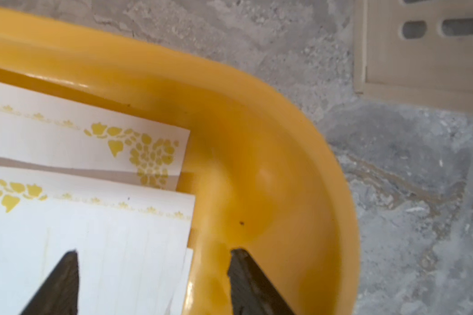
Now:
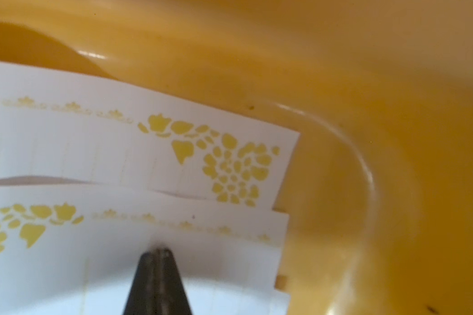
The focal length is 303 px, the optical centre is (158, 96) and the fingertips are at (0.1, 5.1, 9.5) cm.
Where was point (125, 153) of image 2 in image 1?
[75, 150]
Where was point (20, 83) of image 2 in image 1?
[5, 96]
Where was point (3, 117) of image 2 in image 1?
out of view
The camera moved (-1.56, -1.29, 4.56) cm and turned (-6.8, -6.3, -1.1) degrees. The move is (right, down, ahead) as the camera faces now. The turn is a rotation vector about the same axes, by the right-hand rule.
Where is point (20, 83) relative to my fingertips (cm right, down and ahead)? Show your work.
Match in image 1: (5, 96)
Lens distortion: small
Corrected for the turn = (5, 96) rotated by (6.8, 6.3, 1.1) degrees = (44, 58)
Parallax in y = 58 - 83 = -25 px
Pixels from centre = 58 - 96 = -38 px
Depth = (focal length * move down - pixels from centre * move ahead) / parallax = (303 * (-1.29) - (-38) * 4.56) / (-25) = (-390.87 - (-173.28)) / (-25) = -217.59 / (-25) = 8.7 cm
Right of the camera = (x - centre x) * depth / focal length = (20 - 158) * 8.7 / 303 = -4.0 cm
Down from the camera = (y - centre y) * depth / focal length = (83 - 96) * 8.7 / 303 = -0.4 cm
From the fingertips = (right, down, depth) - fingertips = (-4.0, -0.4, 8.7) - (0.1, 5.1, 9.5) = (-4.1, -5.5, -0.8) cm
Between the fingers? no
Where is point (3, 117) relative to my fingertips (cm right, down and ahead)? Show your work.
Match in image 1: out of view, so can't triangulate
Estimated depth: about 8.4 cm
Right of the camera = (x - centre x) * depth / focal length = (3 - 158) * 8.4 / 303 = -4.3 cm
Down from the camera = (y - centre y) * depth / focal length = (117 - 96) * 8.4 / 303 = 0.6 cm
From the fingertips = (right, down, depth) - fingertips = (-4.3, 0.6, 8.4) - (0.1, 5.1, 9.5) = (-4.4, -4.5, -1.1) cm
Between the fingers? no
